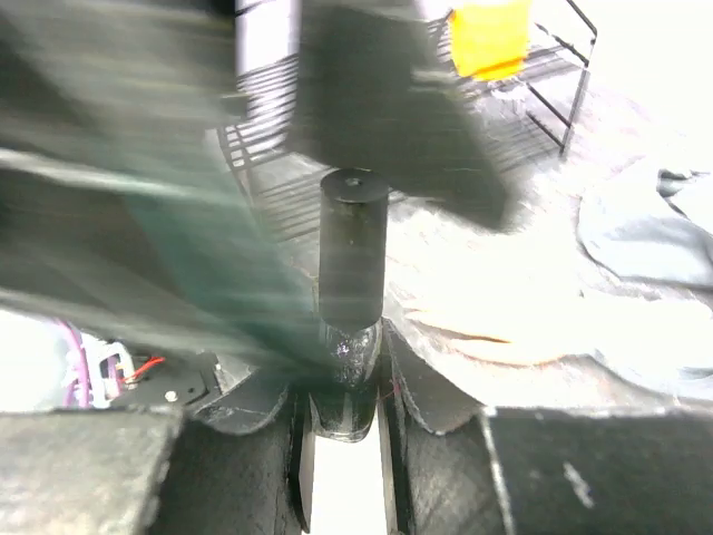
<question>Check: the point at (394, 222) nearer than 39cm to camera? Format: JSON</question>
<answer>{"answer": false}</answer>
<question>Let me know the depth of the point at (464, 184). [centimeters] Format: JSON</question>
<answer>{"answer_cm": 11.7}</answer>
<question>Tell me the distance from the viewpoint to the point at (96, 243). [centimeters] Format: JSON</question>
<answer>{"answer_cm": 6.8}</answer>
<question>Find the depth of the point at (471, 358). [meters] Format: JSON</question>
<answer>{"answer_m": 0.450}</answer>
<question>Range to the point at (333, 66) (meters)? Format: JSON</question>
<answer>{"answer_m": 0.119}</answer>
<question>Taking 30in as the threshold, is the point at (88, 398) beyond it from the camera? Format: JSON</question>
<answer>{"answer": false}</answer>
